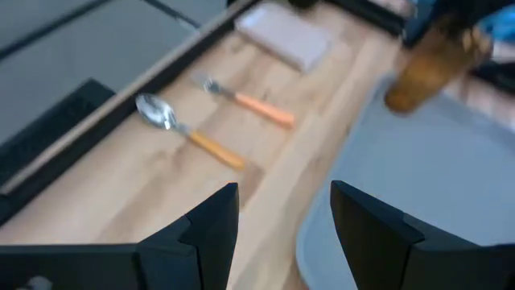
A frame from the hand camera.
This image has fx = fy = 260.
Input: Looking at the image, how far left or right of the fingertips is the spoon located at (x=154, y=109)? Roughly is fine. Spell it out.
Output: left by eighteen centimetres
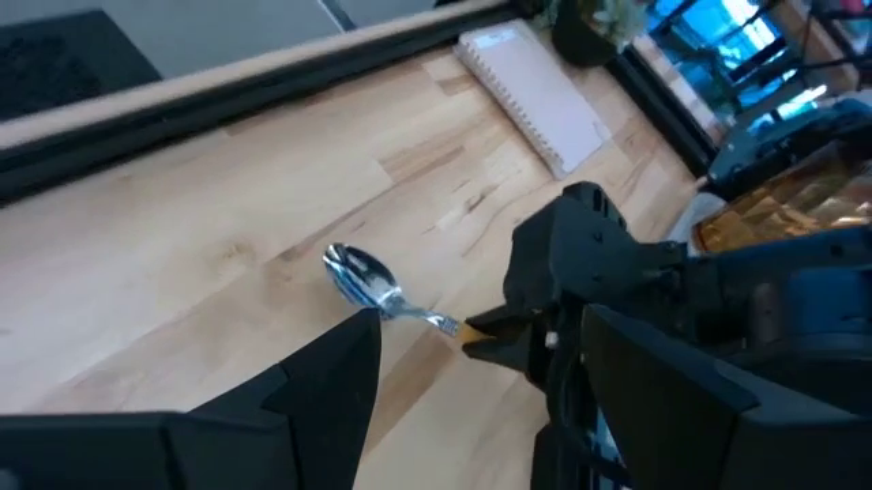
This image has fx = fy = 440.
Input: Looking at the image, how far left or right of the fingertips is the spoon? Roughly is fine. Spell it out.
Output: left by six centimetres
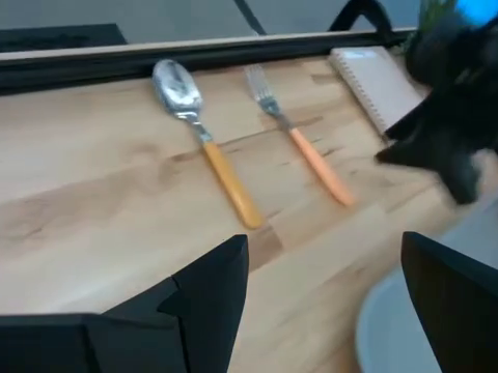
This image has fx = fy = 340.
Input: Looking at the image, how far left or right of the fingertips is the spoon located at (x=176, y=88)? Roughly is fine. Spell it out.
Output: left by thirteen centimetres
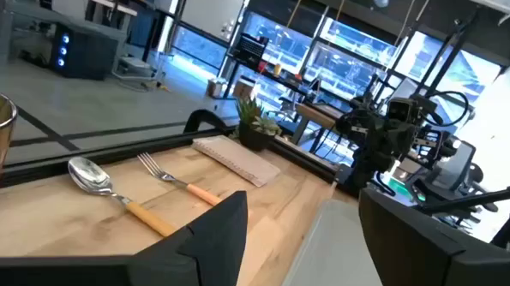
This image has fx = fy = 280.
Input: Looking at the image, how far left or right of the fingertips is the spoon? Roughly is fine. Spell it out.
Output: left by twenty-four centimetres
